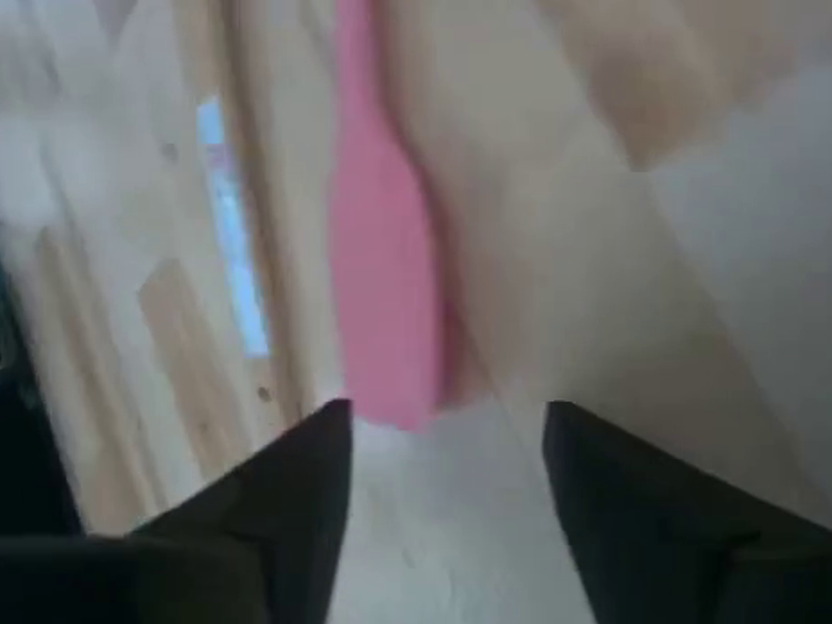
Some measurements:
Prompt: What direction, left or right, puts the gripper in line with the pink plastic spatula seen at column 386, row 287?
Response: Left

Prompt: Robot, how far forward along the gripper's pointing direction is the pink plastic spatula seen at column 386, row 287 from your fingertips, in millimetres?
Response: 28 millimetres

